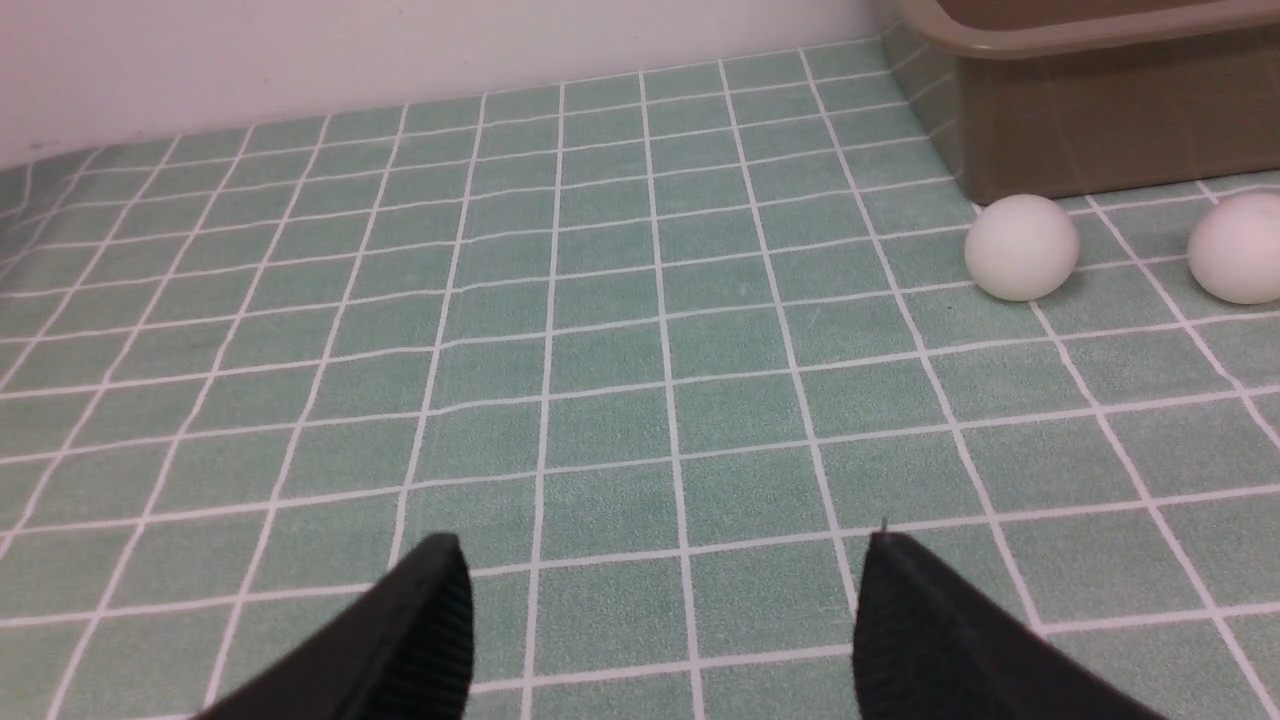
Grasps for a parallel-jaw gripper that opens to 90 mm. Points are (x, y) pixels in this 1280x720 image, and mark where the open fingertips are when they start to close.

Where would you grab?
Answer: [[929, 284], [1103, 265]]

